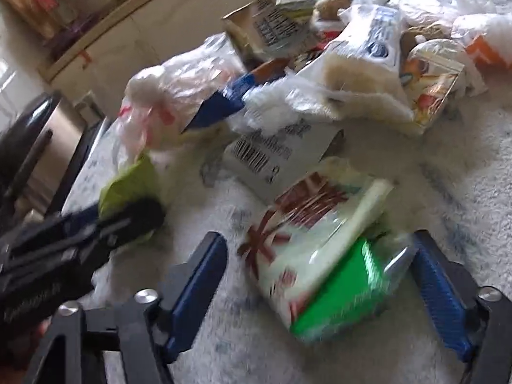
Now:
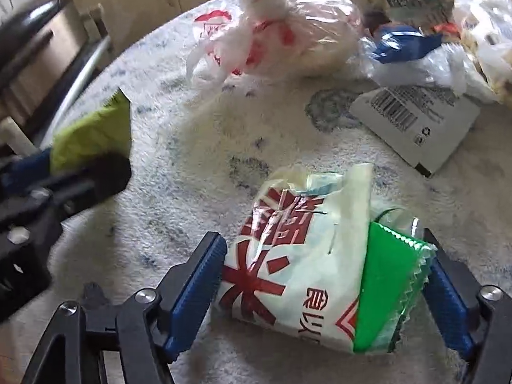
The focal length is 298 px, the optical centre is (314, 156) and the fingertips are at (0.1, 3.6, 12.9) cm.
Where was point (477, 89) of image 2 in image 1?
[307, 114]
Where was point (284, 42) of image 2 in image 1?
[165, 121]
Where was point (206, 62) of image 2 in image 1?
[122, 151]
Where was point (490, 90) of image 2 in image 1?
[321, 109]
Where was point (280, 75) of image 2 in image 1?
[173, 147]
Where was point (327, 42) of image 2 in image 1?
[194, 112]
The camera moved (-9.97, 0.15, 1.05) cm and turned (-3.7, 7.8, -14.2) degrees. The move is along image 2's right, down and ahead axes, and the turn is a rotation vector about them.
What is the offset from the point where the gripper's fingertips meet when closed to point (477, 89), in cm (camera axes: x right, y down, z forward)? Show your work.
Same point in image 1: (307, 114)
Lens distortion: too large to triangulate
Depth by eye ≈ 12.7 cm
Right of the camera ≈ 7.9 cm
Down from the camera ≈ -3.3 cm
From the fingertips = (right, down, depth) - fingertips = (7.9, -3.3, 12.7) - (0.1, 3.6, 12.9) = (7.8, -6.9, -0.2) cm
Is that point where the fingertips would close? no
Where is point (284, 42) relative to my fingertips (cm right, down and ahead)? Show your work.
Same point in image 1: (165, 121)
Lens distortion: too large to triangulate
Depth by eye ≈ 15.8 cm
Right of the camera ≈ -1.7 cm
Down from the camera ≈ -6.4 cm
From the fingertips = (right, down, depth) - fingertips = (-1.7, -6.4, 15.8) - (0.1, 3.6, 12.9) = (-1.8, -10.0, 2.9) cm
Is that point where the fingertips would close? no
